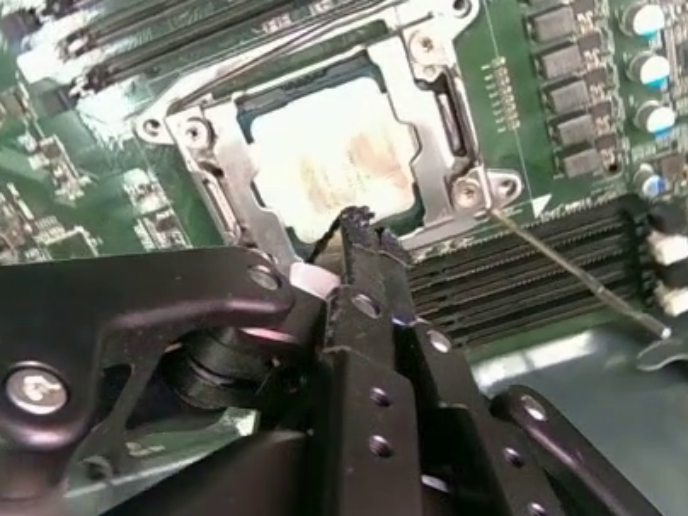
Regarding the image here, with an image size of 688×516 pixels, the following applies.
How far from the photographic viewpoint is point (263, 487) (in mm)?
74

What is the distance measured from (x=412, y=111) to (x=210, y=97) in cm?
5.8

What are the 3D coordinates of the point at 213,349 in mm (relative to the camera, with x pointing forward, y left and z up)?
(104, 20, -14)

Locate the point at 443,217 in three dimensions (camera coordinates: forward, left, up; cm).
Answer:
(21.1, -3.0, 1.2)

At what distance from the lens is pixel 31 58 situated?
18.8cm

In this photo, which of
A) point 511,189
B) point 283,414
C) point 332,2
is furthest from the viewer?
point 511,189

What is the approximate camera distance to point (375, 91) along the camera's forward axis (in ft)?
0.624

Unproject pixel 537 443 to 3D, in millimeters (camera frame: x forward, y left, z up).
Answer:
(109, -31, -30)

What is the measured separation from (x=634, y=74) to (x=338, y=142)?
3.35 inches

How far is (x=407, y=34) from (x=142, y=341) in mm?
129

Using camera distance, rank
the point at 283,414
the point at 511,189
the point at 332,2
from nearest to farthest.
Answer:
the point at 283,414, the point at 332,2, the point at 511,189

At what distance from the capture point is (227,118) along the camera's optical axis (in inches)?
7.61

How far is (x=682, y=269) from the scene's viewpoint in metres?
0.210

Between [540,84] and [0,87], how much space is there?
0.155m

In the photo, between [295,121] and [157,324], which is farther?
[295,121]

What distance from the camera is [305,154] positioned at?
0.649 ft

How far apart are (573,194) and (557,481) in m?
0.128

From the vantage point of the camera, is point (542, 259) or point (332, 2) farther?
point (542, 259)

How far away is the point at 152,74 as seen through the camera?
0.630 ft

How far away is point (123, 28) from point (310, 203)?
71 millimetres

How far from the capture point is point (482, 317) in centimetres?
23.3

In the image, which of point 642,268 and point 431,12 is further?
point 642,268

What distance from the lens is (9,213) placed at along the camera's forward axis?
8.31 inches
